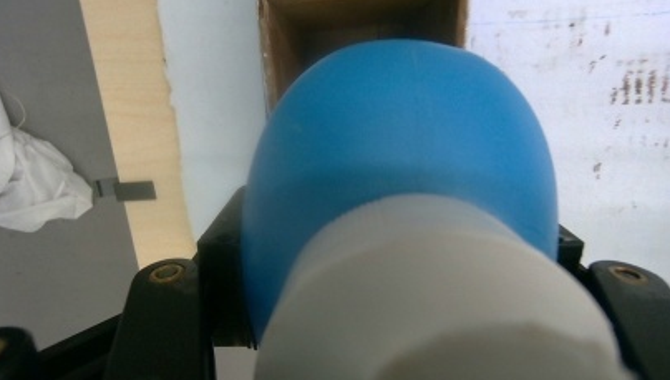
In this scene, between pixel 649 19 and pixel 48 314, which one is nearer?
pixel 649 19

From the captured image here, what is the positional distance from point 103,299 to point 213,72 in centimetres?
119.5

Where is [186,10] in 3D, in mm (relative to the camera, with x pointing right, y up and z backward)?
(-138, 167, -335)

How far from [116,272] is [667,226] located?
136.6cm

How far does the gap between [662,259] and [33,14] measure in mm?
1431

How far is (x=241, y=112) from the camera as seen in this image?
35.7cm

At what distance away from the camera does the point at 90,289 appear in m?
1.206

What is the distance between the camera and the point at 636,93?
0.332m

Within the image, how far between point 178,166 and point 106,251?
99.8 cm

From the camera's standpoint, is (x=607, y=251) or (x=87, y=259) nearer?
(x=607, y=251)

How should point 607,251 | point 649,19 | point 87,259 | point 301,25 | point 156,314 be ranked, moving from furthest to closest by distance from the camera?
point 87,259, point 607,251, point 649,19, point 301,25, point 156,314

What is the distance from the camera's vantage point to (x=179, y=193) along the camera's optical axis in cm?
39.3

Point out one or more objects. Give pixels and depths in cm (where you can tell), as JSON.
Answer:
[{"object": "bottle", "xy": [400, 150], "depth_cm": 8.0}, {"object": "white cap", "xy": [436, 309]}, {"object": "box", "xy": [362, 19]}]

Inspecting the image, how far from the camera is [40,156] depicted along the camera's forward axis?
3.496 ft

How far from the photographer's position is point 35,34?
997 millimetres

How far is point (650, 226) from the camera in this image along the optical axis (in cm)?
36.6

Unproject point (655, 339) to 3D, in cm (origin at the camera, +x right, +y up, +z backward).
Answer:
(5.9, -2.7, -6.5)

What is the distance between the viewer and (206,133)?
366mm
